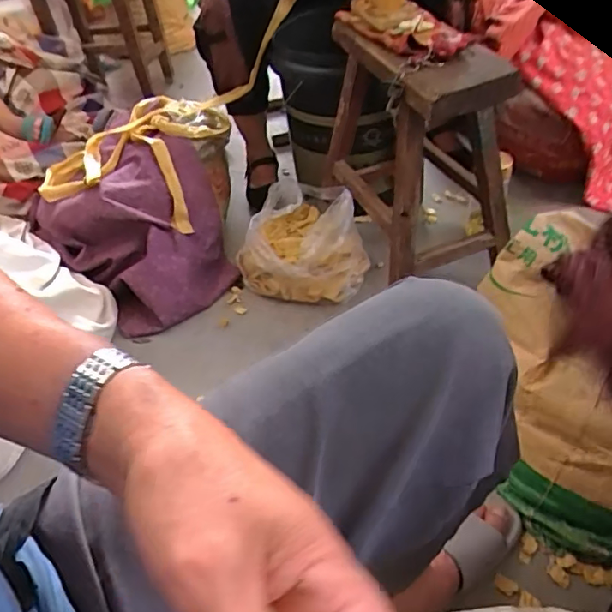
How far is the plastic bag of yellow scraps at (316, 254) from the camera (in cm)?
110.7
